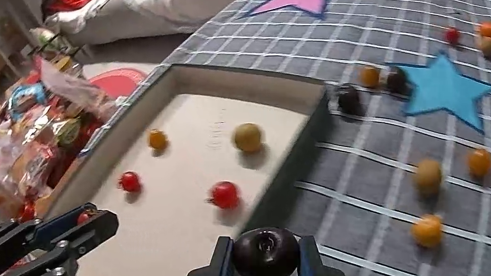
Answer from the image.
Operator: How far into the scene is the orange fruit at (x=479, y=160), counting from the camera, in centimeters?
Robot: 18.1 centimeters
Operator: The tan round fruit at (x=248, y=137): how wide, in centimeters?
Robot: 2.5 centimeters
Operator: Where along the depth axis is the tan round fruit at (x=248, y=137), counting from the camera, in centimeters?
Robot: 24.2 centimeters
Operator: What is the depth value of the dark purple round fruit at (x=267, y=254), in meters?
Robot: 0.109 meters
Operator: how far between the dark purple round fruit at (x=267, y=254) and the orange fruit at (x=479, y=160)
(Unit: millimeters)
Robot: 186 millimeters
